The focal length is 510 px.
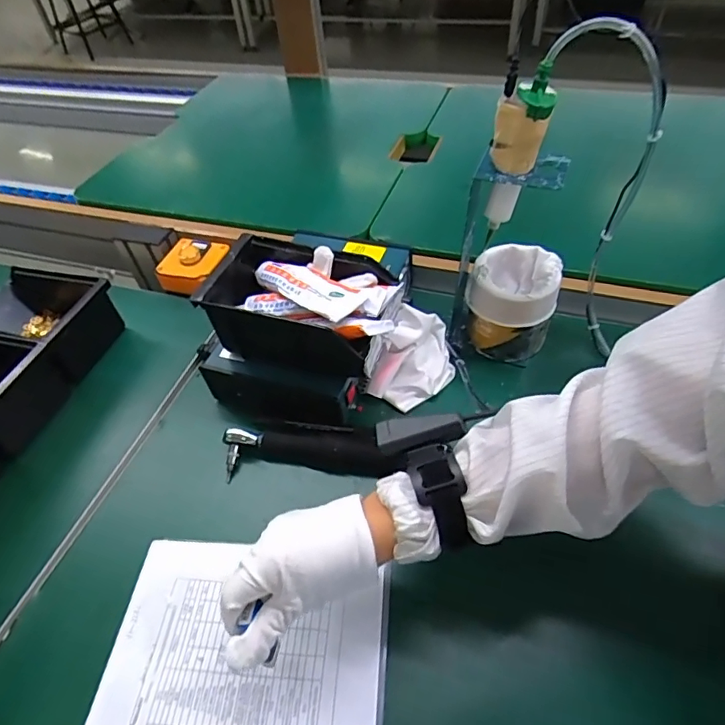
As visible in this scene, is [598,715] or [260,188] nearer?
[598,715]

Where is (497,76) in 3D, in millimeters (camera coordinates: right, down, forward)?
(574, -1214, 2179)

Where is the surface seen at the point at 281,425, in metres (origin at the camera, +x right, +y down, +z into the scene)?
(-0.082, 0.064, 0.522)

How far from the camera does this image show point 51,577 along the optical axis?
0.447 meters

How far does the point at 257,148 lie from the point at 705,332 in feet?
3.628

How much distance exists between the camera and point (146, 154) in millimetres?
1245

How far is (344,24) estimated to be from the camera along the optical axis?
2504 mm

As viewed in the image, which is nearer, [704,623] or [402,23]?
[704,623]

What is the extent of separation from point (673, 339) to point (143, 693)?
0.446 metres

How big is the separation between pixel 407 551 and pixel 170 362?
0.399 meters

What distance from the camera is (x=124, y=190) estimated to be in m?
1.311

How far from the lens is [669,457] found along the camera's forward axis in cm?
30.7

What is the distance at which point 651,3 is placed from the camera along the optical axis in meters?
1.925

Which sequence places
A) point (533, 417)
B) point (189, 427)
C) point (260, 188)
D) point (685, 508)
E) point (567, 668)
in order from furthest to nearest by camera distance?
1. point (260, 188)
2. point (189, 427)
3. point (685, 508)
4. point (567, 668)
5. point (533, 417)

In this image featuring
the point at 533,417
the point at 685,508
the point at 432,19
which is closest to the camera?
the point at 533,417

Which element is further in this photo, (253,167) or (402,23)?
(402,23)

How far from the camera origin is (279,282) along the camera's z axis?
488 mm

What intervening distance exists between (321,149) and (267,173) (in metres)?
0.168

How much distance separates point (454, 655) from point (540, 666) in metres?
0.062

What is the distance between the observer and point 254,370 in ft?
1.672

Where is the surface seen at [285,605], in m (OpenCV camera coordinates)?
(-0.051, 0.161, 0.340)

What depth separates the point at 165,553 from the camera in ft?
1.493

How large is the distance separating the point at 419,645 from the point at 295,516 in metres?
0.140
